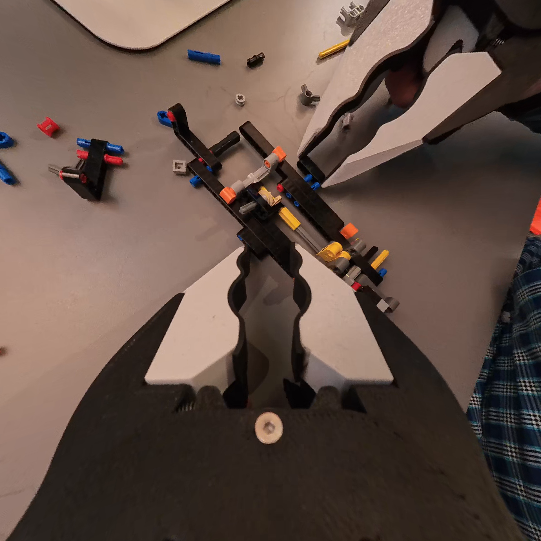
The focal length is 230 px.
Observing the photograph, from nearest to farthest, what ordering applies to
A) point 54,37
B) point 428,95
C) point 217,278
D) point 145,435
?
point 145,435 < point 217,278 < point 428,95 < point 54,37

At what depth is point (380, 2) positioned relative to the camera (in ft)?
0.406

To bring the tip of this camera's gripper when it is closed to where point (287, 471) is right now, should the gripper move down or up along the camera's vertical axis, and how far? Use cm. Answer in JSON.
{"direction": "down", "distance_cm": 5.4}

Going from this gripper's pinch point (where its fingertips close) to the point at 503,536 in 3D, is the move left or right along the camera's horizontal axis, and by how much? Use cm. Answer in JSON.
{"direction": "right", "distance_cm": 4.0}

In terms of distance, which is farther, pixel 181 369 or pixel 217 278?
pixel 217 278

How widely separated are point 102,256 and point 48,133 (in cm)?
8.2

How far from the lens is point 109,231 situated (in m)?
0.137

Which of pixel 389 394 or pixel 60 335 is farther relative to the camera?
pixel 60 335

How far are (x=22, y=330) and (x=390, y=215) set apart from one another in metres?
0.253

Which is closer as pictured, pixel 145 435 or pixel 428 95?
pixel 145 435

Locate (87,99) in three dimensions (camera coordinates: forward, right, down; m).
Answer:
(0.149, -0.120, -0.112)

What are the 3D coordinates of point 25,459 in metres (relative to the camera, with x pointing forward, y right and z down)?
(0.108, -0.117, 0.090)

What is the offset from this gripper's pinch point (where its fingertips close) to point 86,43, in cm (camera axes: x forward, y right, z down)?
(0.4, -12.6, -14.0)

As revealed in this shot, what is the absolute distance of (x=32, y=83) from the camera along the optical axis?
0.142 metres

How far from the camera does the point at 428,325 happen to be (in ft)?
0.588

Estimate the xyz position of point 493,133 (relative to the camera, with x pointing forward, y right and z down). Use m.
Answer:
(0.247, 0.243, -0.149)

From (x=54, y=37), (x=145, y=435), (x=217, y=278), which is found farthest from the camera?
(x=54, y=37)

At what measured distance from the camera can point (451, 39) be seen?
0.431 ft

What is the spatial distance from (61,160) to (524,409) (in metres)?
0.341

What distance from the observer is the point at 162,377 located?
63 millimetres

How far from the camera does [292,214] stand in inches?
6.66

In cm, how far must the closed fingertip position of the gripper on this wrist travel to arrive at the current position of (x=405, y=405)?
11.2

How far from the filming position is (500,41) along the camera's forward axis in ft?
0.374

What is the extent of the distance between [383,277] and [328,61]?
0.203m

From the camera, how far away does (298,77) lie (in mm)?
197

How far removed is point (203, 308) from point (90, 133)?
0.148 metres

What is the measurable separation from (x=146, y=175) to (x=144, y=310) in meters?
0.088
